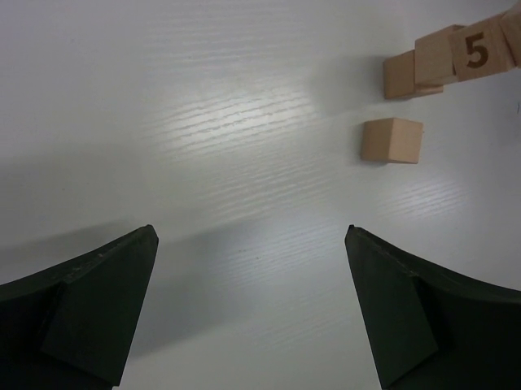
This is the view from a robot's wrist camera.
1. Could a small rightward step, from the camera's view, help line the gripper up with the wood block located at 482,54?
yes
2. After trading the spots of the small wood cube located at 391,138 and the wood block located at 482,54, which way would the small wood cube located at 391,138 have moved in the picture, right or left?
right
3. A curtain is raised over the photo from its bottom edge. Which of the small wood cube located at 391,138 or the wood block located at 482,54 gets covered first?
the small wood cube
